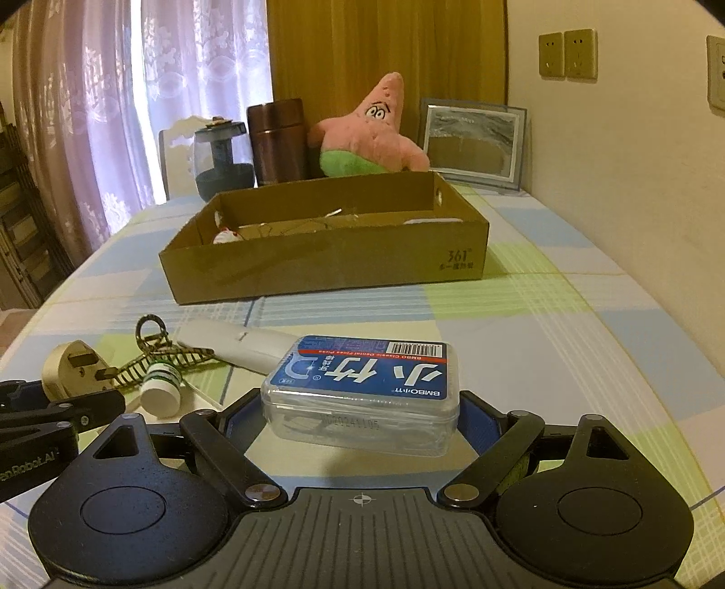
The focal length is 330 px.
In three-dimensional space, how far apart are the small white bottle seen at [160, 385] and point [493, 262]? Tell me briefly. Best guess: 356 millimetres.
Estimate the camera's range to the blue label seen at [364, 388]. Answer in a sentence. Its depth is about 121 millimetres.
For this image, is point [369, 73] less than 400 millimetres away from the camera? No.
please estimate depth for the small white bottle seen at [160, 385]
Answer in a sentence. The small white bottle seen at [160, 385] sits about 206 millimetres away.
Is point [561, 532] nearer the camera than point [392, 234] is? Yes.
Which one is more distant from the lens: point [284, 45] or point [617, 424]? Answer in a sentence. Point [284, 45], it's more distant.
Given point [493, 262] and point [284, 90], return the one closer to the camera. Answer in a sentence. Point [493, 262] is closer.
